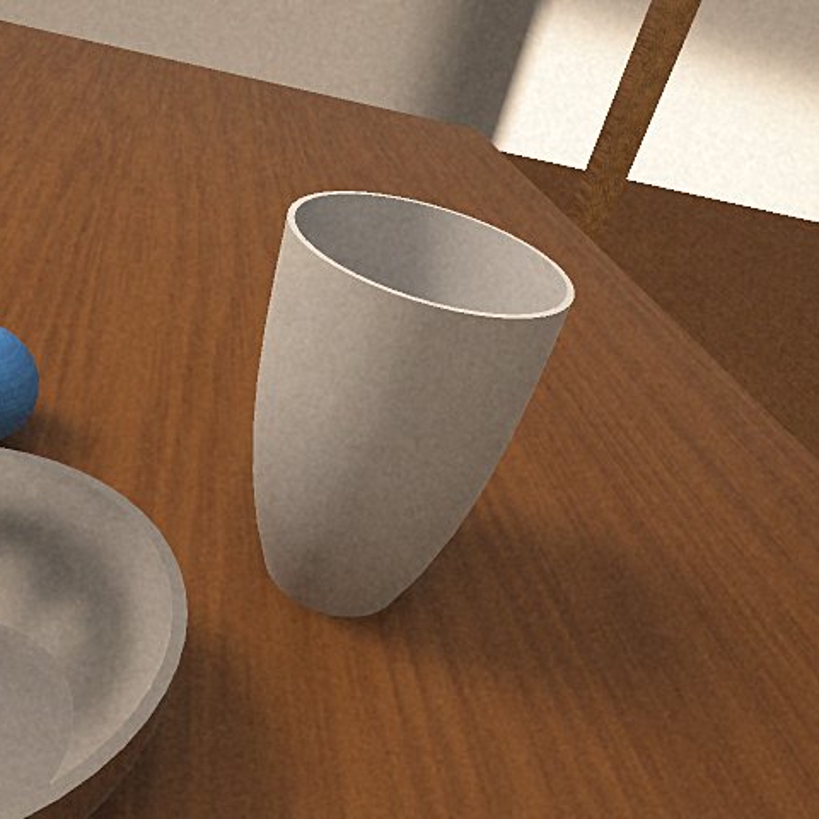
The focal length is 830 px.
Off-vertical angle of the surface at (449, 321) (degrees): 0 degrees
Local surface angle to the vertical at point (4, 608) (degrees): 48 degrees
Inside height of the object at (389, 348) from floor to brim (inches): 4.5 in
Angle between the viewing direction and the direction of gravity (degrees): 61 degrees
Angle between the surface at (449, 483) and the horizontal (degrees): 85 degrees
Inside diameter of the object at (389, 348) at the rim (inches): 3.0 in
